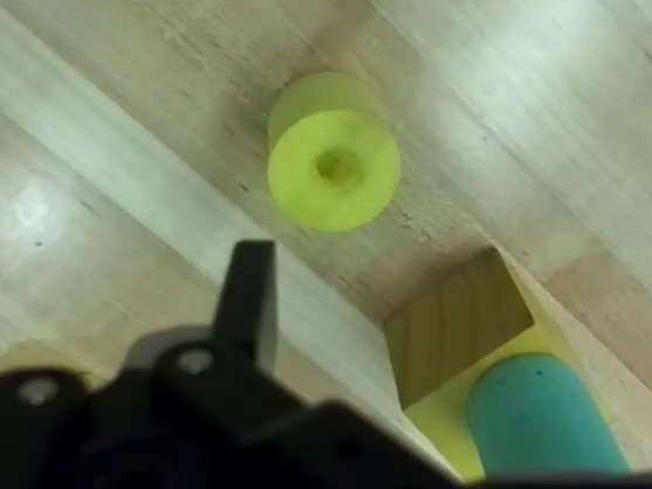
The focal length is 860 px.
camera depth of the green cylinder located at (542, 419) = 237mm
3D distance between the yellow block located at (460, 335) and the green cylinder located at (542, 419) = 45mm
3D dist the spot at pixel (73, 139) to the spot at pixel (18, 338) = 78mm
the spot at pixel (441, 165) camera depth = 283mm
depth at the yellow block located at (460, 335) = 273mm
the spot at pixel (73, 139) distance to camera = 271mm
larger camera distance the spot at pixel (90, 202) or the spot at pixel (206, 400) = the spot at pixel (90, 202)
